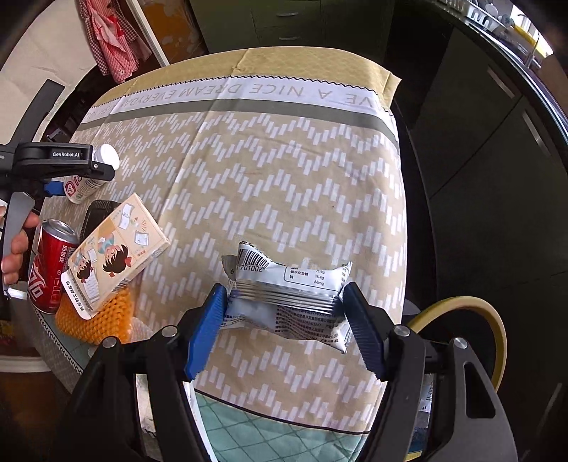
The camera is separated from the surface at (403, 89) by 86.9 centimetres.
The camera depth at the surface at (277, 244) is 16.7 centimetres.
The distance of the surface at (403, 89) from the surface at (302, 180) is about 121.1 centimetres.
